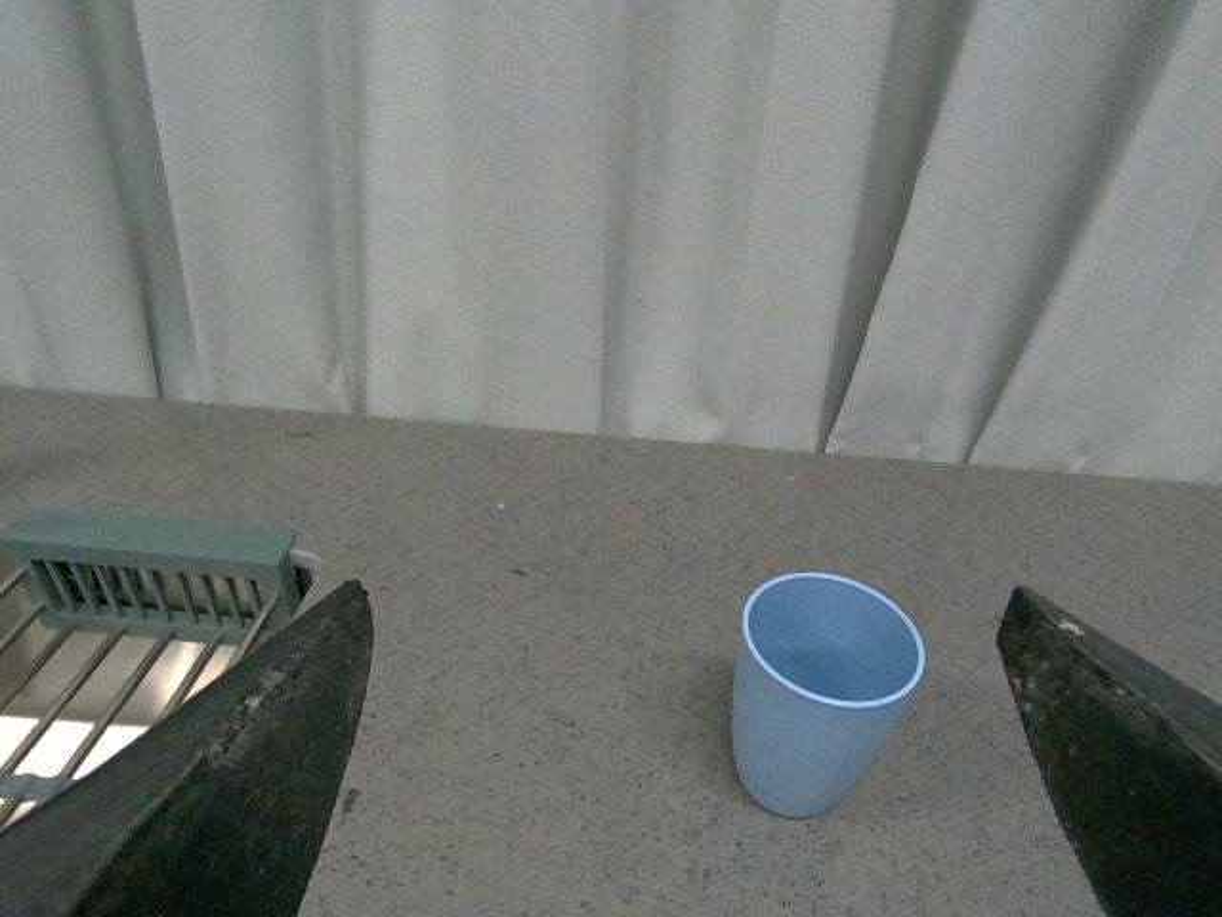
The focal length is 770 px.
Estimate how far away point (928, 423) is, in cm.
63.6
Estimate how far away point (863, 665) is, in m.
0.365
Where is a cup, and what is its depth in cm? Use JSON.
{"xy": [829, 669], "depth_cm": 38.3}
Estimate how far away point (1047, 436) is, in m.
0.627
